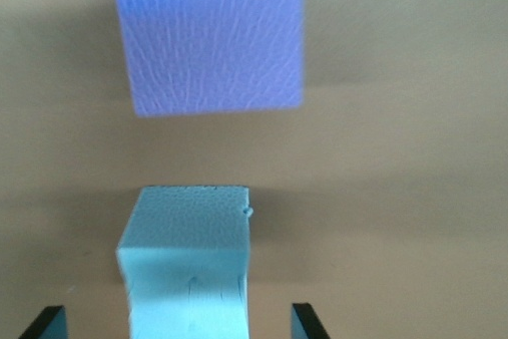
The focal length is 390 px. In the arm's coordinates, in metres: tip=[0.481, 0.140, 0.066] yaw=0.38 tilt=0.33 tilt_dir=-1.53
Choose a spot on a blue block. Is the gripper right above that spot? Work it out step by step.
Blue block: at (183, 249)
Where the gripper would land: (183, 291)
Gap right in the image ≈ 0.000 m
Gap up in the image ≈ 0.021 m
Image right, in the arm's axes = (cos(yaw), sin(yaw)) = (cos(0.38), sin(0.38)) = (0.929, 0.371)
Image up, in the arm's axes = (-sin(yaw), cos(yaw)) = (-0.371, 0.929)
Move = gap right × image right + gap up × image up = 0.000 × (0.929, 0.371) + 0.021 × (-0.371, 0.929) = (-0.008, 0.020) m
Target = tip + move = (0.481, 0.140) + (-0.008, 0.020) = (0.473, 0.160) m
Length of the move = √((-0.008)² + 0.020²) = 0.022 m
Lined up (within 0.02 m)? 0.022 ≥ 0.02, so no
